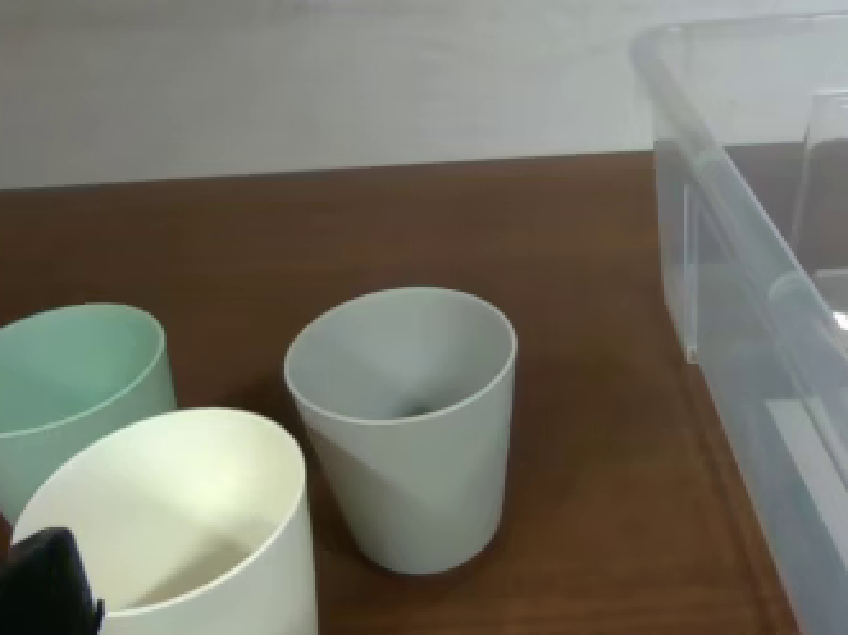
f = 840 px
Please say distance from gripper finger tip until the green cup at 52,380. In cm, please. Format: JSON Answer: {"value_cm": 28.5}
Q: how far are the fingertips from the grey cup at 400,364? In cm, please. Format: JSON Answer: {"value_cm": 23.0}
